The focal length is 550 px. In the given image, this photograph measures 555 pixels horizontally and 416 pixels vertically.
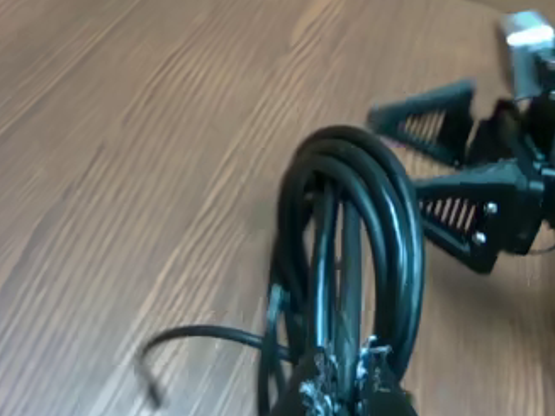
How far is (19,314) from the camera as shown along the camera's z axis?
0.47 metres

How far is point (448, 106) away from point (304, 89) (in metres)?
0.32

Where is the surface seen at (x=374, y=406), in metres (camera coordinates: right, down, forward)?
(0.013, 0.026, 0.071)

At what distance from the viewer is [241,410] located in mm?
433

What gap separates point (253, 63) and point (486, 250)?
1.507 feet

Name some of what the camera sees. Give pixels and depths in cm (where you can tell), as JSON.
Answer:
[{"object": "table", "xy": [11, 131], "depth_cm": 58.6}, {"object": "cables", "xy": [350, 231]}]

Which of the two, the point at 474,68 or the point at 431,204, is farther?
the point at 474,68

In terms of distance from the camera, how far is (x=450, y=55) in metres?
0.74

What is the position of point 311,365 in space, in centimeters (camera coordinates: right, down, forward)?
(0.5, 2.4, 8.5)

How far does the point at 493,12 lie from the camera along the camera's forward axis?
0.83 m

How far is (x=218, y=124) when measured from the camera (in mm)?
617

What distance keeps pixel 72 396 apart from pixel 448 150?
1.084 ft

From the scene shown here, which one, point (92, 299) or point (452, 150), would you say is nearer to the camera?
point (452, 150)

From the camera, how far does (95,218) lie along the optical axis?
52.9 centimetres

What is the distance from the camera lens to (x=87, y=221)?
0.53m

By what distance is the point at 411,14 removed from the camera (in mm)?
797

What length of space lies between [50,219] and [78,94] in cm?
16.9

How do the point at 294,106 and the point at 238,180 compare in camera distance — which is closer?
the point at 238,180
